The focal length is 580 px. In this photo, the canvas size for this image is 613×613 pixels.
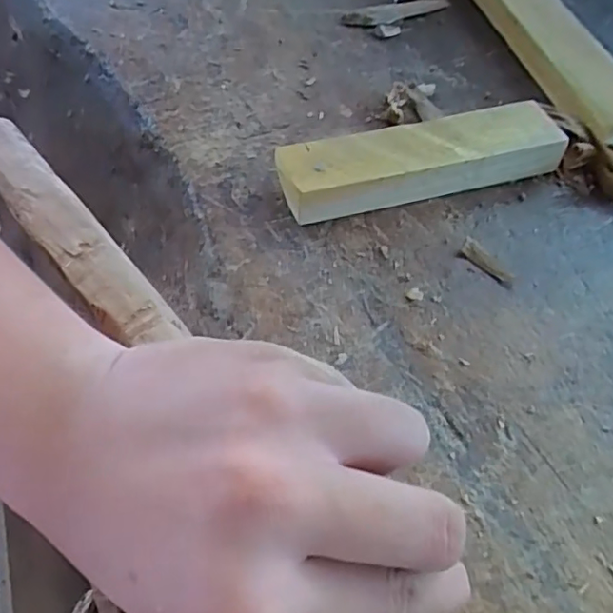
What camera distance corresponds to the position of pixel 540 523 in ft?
0.740

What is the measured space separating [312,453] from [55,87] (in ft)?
1.183

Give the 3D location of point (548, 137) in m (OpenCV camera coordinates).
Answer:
(0.130, -0.091, 0.311)

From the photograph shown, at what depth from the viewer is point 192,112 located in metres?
0.345

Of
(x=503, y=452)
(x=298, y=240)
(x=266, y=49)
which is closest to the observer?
(x=503, y=452)

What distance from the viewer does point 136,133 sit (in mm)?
346

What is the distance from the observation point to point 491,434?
245 mm

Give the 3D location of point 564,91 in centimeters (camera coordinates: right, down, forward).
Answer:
(15.6, -12.9, 34.9)

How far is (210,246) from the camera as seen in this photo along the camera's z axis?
0.295 m

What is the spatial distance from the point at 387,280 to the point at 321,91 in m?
0.147

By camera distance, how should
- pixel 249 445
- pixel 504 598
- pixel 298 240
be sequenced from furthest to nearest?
pixel 298 240 → pixel 504 598 → pixel 249 445

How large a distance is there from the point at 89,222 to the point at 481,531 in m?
0.200

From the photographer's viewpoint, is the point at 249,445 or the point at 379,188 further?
the point at 379,188

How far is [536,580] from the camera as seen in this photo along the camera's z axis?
8.44 inches

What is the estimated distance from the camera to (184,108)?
1.133 ft

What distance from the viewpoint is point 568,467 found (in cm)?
23.8

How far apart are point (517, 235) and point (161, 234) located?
0.192 metres

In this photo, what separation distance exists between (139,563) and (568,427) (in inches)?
7.29

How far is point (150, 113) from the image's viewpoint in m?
0.344

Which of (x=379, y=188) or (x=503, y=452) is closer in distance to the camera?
(x=503, y=452)

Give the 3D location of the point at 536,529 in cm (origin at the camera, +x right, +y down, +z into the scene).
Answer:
(8.9, 8.6, 22.4)

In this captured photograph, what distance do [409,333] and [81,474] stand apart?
159mm

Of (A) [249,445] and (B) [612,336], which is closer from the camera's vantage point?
(A) [249,445]
